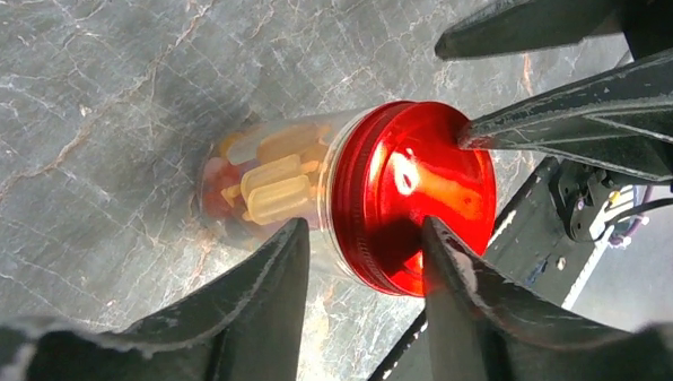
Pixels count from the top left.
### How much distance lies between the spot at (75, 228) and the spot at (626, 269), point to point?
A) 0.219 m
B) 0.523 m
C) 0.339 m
B)

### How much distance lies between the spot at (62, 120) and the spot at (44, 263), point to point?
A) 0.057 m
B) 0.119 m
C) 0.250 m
A)

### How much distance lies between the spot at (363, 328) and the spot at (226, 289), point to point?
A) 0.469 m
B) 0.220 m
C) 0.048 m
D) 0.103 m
B)

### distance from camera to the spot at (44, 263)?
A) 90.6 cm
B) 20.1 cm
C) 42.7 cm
B)

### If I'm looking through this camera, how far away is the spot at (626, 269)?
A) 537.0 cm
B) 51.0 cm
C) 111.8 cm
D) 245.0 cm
B)

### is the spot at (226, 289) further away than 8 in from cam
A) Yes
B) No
B)

